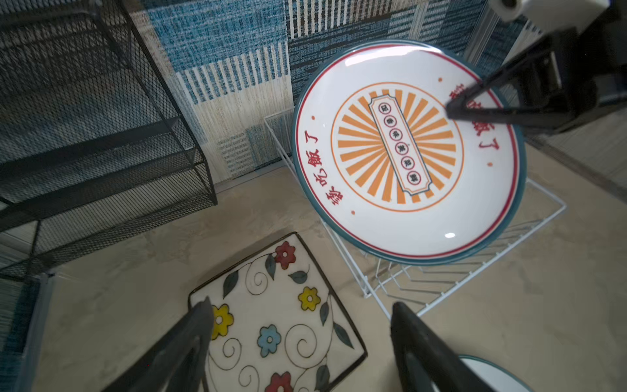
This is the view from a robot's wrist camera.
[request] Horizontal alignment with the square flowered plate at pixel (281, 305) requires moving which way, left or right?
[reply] To line up with the square flowered plate at pixel (281, 305), the gripper must shift left.
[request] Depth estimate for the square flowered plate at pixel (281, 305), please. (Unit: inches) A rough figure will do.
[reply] The square flowered plate at pixel (281, 305) lies at roughly 14 inches from the camera.
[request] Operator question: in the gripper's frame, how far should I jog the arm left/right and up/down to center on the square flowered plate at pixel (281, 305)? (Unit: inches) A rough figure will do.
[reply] The sideways and vertical offset from the gripper's axis to the square flowered plate at pixel (281, 305) is 1 inch left and 9 inches down.
